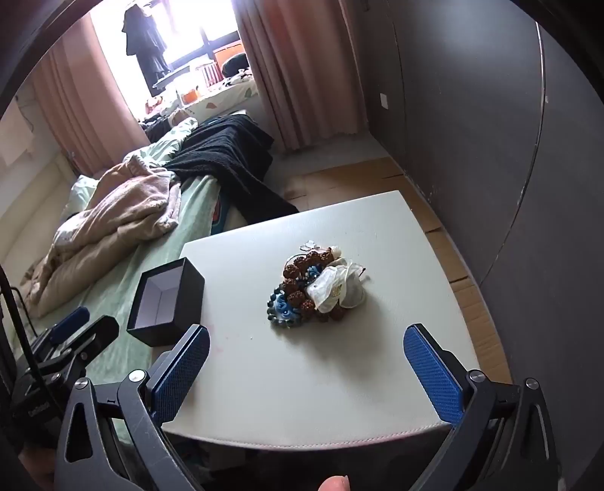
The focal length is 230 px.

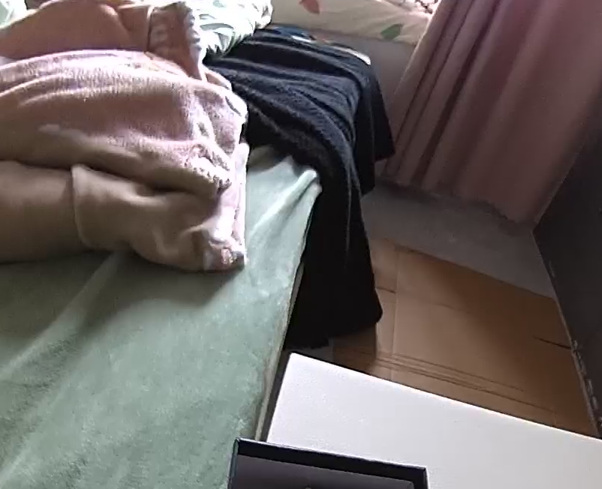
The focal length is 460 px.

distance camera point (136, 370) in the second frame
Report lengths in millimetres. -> The depth is 300 millimeters.
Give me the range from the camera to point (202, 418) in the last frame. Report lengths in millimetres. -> It's roughly 279 millimeters from the lens.
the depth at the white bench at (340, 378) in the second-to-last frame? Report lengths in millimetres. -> I'd say 216 millimeters.
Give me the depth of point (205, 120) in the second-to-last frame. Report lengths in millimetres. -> The depth is 1362 millimeters.
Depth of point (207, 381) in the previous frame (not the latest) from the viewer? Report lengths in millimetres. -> Roughly 244 millimeters from the viewpoint.
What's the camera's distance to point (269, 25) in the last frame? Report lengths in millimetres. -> It's roughly 1475 millimeters from the lens.
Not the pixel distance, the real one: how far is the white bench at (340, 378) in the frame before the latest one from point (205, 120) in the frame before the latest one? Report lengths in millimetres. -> About 1787 millimeters.
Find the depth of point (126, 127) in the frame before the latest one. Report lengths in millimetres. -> 1178 millimeters from the camera.
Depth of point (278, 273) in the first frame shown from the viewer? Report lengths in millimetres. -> Looks like 330 millimeters.
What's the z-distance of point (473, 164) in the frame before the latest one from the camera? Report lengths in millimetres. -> Close to 512 millimeters.
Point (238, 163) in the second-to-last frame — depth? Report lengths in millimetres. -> Somewhere near 805 millimeters.
